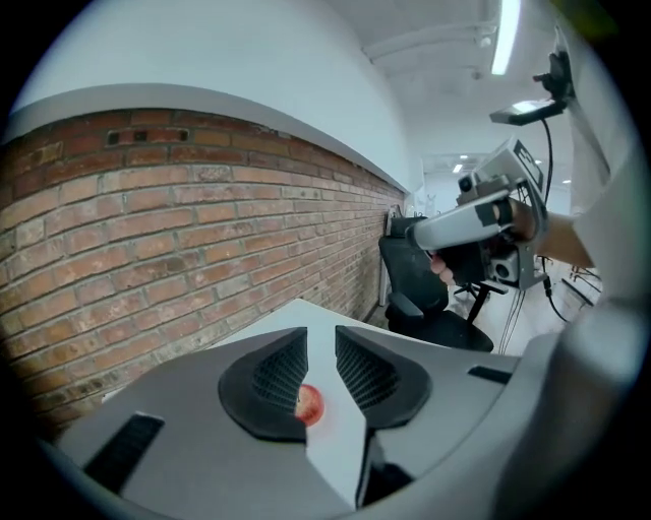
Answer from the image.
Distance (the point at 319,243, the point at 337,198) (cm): 29.4
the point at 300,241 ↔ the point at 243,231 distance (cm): 25.0
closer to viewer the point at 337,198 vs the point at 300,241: point at 300,241
